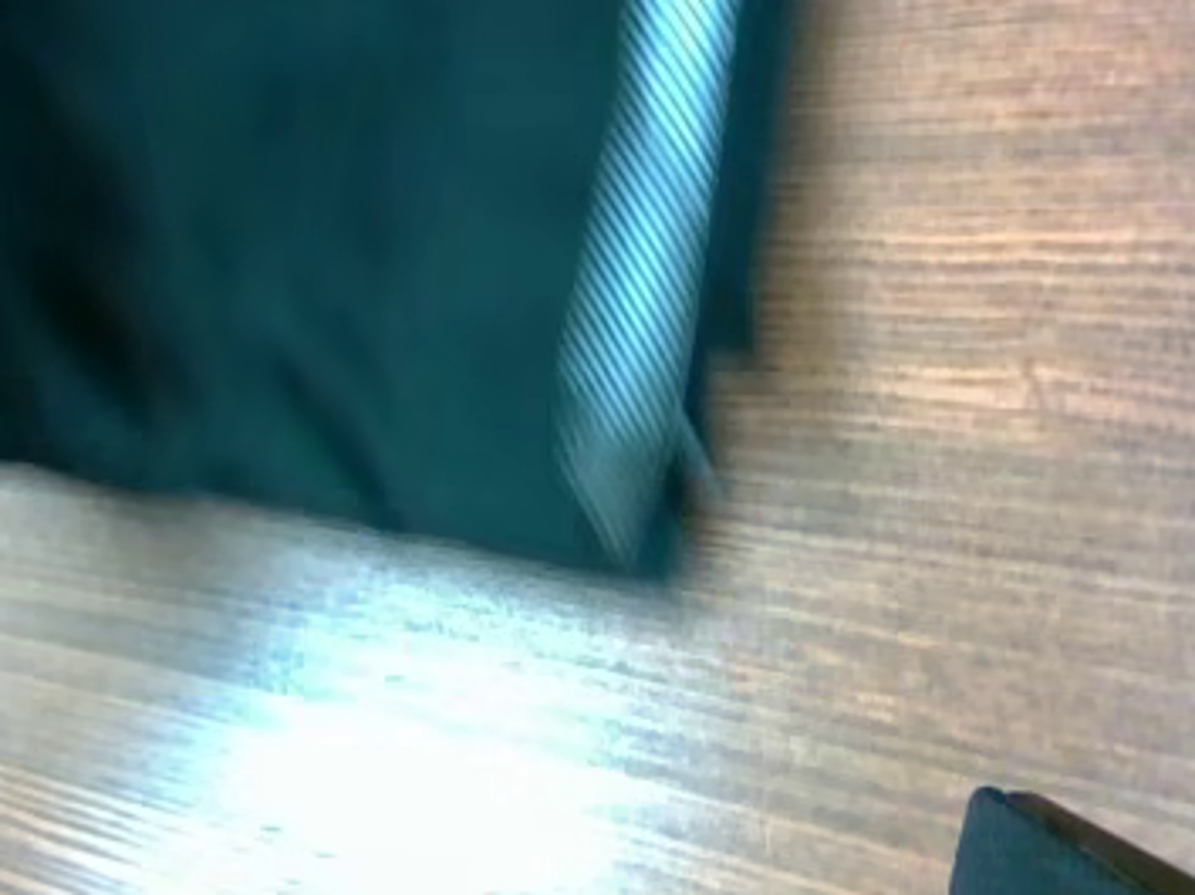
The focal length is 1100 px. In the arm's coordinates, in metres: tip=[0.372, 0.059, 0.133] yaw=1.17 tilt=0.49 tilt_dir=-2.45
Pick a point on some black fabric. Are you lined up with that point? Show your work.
Black fabric: at (221, 190)
Going straight down, the gripper lands at: (763, 478)
Error right in the picture ≈ -0.136 m
Error up in the picture ≈ 0.056 m
Picture right, in the arm's axes = (cos(yaw), sin(yaw)) = (cos(1.17), sin(1.17)) = (0.390, 0.921)
Picture up, in the arm's axes = (-sin(yaw), cos(yaw)) = (-0.921, 0.390)
Move = error right * picture right + error up * picture up = -0.136 * (0.390, 0.921) + 0.056 * (-0.921, 0.390) = (-0.105, -0.103) m
Goal = tip + move = (0.372, 0.059) + (-0.105, -0.103) = (0.267, -0.044) m
Length of the move = sqrt((-0.105)^2 + (-0.103)^2) = 0.147 m
Lined up (within 0.02 m)? 0.147 >= 0.02, so no
